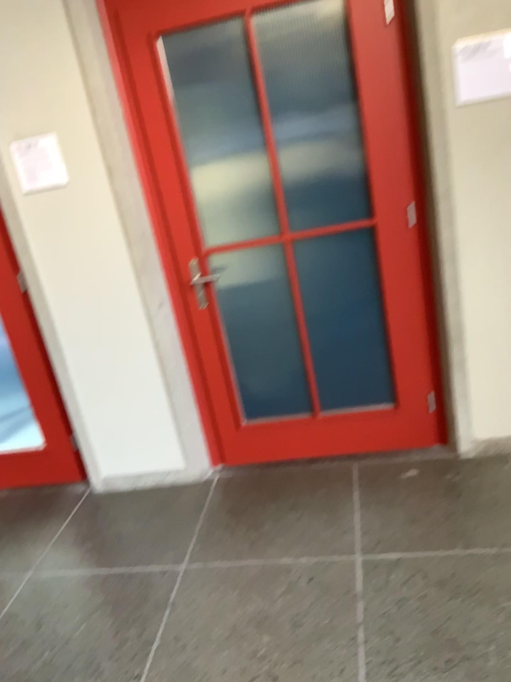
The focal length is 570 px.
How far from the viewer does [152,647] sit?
1913mm

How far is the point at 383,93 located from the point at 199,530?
1940 mm

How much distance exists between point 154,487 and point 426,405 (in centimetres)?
138

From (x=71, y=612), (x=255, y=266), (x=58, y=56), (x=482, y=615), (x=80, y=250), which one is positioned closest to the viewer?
(x=482, y=615)

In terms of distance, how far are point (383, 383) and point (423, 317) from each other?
0.36m

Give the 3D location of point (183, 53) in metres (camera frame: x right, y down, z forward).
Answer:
(-0.42, -1.64, 3.30)

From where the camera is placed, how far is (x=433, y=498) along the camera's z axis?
2.37 metres

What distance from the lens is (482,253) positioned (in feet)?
7.65

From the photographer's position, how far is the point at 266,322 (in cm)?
360

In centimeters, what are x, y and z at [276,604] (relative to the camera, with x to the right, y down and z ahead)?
(7, 92, 198)

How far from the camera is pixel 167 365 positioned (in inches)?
106

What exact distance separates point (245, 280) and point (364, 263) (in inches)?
47.7

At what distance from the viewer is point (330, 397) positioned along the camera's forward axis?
8.99 feet

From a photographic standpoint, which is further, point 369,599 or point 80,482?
point 80,482

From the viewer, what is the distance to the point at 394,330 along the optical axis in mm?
2549

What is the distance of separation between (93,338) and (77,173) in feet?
2.46

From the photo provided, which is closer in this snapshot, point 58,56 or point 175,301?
point 58,56

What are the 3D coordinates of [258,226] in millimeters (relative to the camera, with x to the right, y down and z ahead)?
(10, -680, 3465)

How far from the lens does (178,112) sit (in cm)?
337

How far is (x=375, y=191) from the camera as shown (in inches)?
92.9

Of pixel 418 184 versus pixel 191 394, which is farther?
pixel 191 394

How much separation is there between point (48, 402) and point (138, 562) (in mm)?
1028

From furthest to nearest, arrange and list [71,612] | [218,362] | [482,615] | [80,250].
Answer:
1. [218,362]
2. [80,250]
3. [71,612]
4. [482,615]
